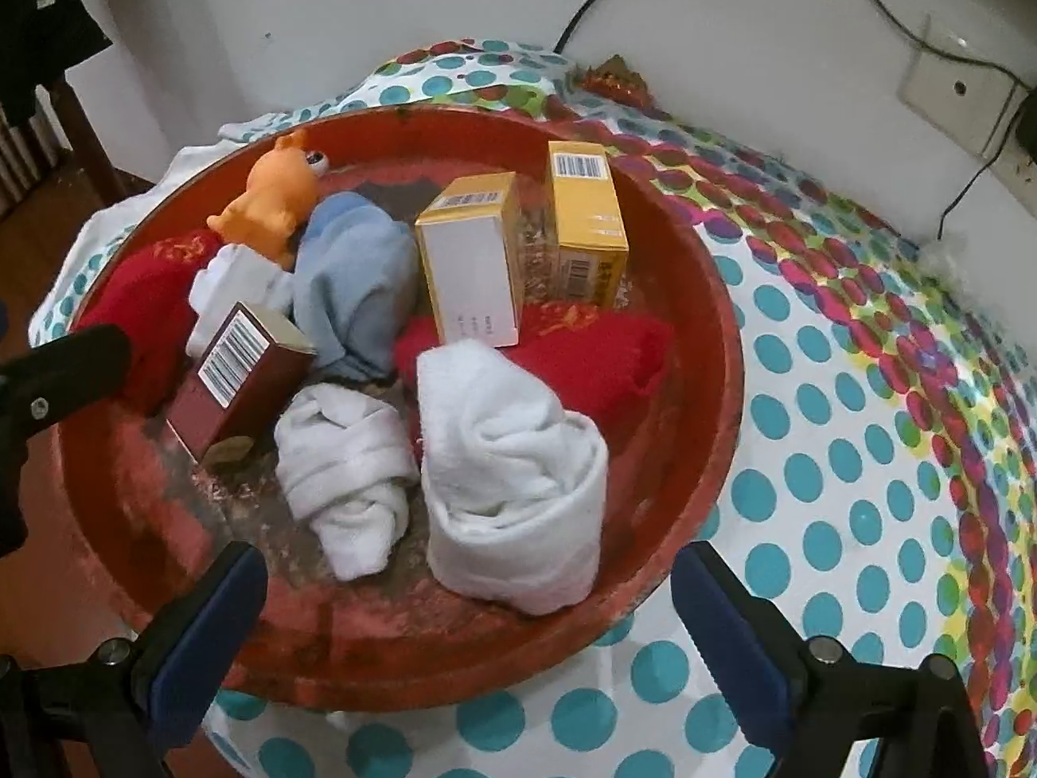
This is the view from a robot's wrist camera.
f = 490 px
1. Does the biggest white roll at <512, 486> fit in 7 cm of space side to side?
Yes.
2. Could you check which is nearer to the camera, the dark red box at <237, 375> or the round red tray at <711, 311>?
Looks like the dark red box.
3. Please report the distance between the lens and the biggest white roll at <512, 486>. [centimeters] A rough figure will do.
The depth is 12 cm.
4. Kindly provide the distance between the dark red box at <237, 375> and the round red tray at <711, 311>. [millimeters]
Around 194 mm.
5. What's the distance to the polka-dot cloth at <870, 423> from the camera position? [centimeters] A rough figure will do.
About 20 cm.
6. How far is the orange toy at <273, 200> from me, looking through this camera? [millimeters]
Depth: 222 mm.
